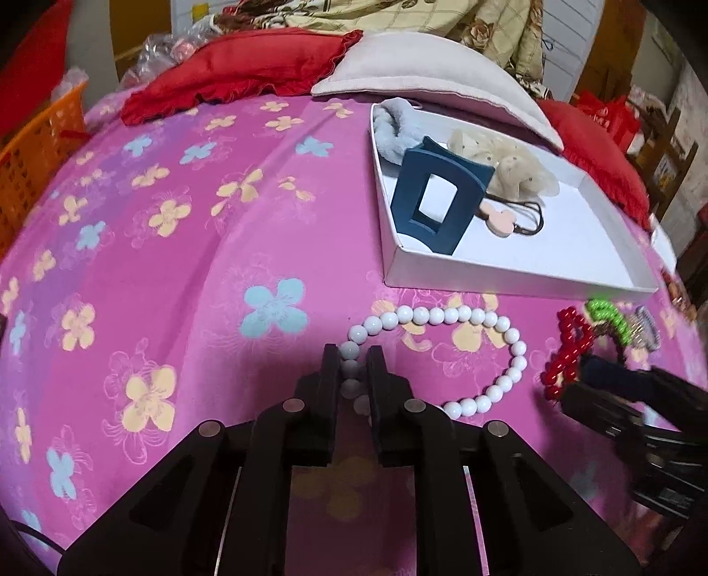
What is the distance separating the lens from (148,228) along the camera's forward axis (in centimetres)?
15.9

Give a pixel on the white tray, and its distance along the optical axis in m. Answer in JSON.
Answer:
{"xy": [508, 276], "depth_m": 0.140}

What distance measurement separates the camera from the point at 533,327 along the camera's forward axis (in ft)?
0.491

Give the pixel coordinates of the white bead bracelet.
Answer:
(468, 317)

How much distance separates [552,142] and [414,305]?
0.431 meters

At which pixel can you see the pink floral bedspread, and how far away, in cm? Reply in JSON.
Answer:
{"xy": [176, 231], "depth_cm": 15.9}

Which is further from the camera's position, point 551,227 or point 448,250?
point 551,227

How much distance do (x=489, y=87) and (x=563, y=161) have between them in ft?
0.507

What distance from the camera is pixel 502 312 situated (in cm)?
15.3

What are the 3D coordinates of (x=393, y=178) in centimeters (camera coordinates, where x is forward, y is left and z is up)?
(20.8, -3.5, 9.1)

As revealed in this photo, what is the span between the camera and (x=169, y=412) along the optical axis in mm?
101

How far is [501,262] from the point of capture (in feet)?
0.570

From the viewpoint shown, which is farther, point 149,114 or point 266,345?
point 149,114

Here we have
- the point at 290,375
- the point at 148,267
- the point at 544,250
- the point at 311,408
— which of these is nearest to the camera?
the point at 311,408

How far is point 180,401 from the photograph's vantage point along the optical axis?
0.105 metres

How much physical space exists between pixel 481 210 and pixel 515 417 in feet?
0.498

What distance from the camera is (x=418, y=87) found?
288 millimetres

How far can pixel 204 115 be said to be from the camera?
0.263m

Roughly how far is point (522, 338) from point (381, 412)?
0.119 metres

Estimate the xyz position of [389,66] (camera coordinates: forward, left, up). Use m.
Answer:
(0.280, -0.054, 0.308)
